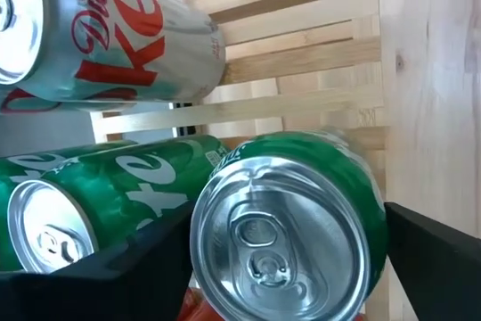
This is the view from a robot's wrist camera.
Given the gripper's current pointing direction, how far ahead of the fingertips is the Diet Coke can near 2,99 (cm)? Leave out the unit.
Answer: 5.0
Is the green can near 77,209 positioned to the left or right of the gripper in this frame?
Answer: left
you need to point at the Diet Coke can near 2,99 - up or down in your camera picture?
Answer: up
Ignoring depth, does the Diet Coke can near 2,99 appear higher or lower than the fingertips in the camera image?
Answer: higher
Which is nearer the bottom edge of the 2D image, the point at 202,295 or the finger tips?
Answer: the point at 202,295
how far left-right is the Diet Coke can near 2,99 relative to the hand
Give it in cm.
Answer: 14.4 left
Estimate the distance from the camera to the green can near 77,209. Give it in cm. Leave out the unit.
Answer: 10.9
